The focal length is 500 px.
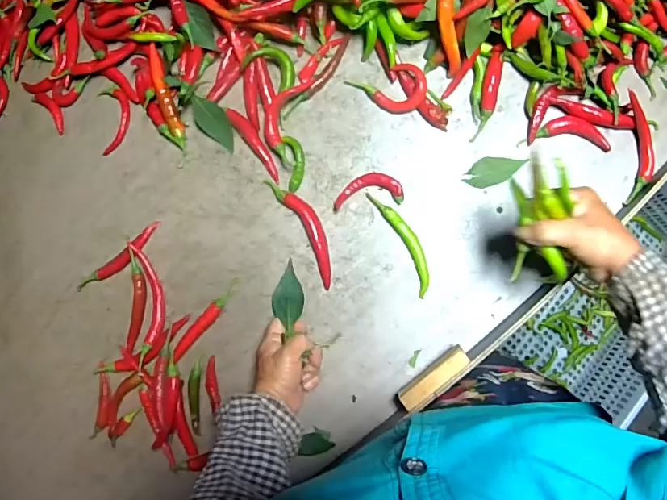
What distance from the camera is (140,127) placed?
0.639 metres

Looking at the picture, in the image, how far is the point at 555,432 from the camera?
25.5cm

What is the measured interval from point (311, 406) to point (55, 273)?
16.40 inches

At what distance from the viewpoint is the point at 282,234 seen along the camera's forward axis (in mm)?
615

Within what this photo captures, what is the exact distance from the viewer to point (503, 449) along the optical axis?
0.257 m

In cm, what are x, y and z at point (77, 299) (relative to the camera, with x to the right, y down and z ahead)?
(-37.0, 7.1, 64.4)

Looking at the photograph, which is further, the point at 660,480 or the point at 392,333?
the point at 392,333

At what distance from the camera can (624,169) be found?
55.1cm

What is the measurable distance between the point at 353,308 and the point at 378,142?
8.09 inches

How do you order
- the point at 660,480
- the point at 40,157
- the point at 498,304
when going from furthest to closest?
the point at 40,157
the point at 498,304
the point at 660,480

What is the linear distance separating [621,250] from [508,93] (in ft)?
0.912

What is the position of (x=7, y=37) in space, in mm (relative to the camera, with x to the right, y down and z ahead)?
(-554, -346, 642)

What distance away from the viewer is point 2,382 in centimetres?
65.6

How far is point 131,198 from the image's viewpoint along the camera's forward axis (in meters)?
0.638

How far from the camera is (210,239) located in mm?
611

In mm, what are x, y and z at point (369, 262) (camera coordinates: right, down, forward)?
(43, 15, 594)

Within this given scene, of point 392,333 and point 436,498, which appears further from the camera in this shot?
point 392,333

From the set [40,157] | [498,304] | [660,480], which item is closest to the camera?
[660,480]

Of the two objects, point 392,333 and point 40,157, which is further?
point 40,157

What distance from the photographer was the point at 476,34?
529mm

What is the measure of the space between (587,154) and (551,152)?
0.051m

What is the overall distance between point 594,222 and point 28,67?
2.772 feet

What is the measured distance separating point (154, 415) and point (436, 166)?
1.583ft
